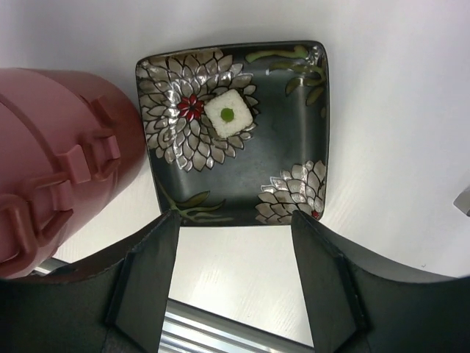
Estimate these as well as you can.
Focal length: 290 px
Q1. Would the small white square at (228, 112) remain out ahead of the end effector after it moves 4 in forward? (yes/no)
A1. yes

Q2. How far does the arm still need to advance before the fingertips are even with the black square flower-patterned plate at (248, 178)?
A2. approx. 13.5 cm

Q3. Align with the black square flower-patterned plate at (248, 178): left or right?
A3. right

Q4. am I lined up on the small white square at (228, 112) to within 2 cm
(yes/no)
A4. no

